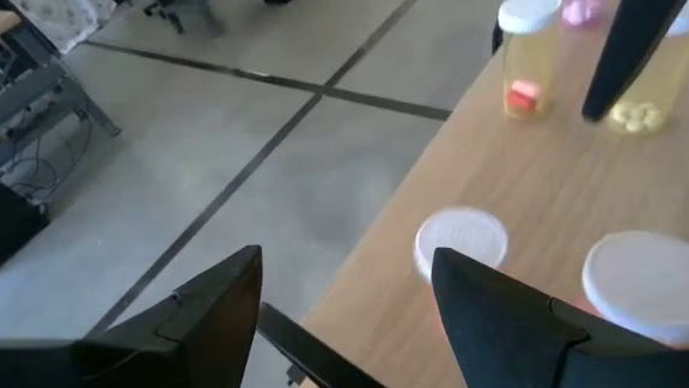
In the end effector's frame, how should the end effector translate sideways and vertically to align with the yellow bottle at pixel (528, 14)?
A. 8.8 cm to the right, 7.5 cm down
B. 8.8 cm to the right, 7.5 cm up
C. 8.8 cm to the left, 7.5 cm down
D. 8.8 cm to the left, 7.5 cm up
B. 8.8 cm to the right, 7.5 cm up
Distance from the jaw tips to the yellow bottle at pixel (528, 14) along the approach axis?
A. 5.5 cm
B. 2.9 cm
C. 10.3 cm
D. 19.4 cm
C. 10.3 cm
